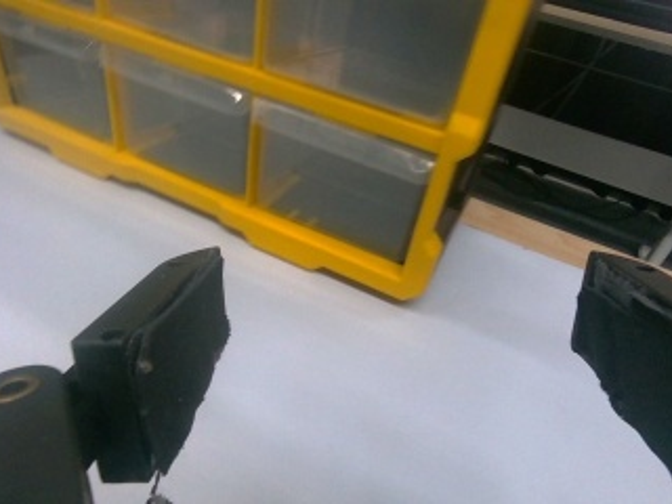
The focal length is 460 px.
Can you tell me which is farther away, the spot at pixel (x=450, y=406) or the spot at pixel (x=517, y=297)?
spot at pixel (x=517, y=297)
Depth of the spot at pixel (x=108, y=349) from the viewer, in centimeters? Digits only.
6.4
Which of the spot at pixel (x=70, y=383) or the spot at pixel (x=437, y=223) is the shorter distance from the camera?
spot at pixel (x=70, y=383)
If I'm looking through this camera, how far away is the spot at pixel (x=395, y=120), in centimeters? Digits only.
24.5
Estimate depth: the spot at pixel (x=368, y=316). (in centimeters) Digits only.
29.4
